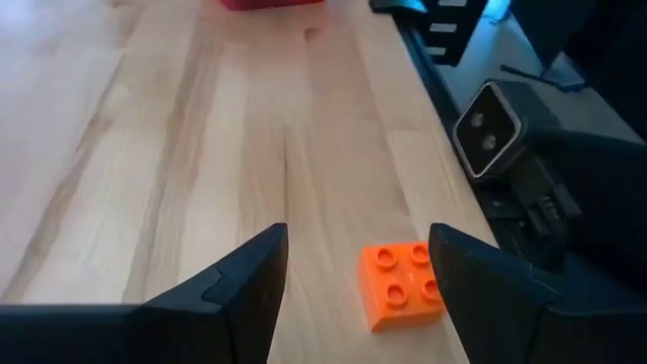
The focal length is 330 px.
> Say whether the orange block at 398,286 is less than 3 in from the pincer tips.
yes
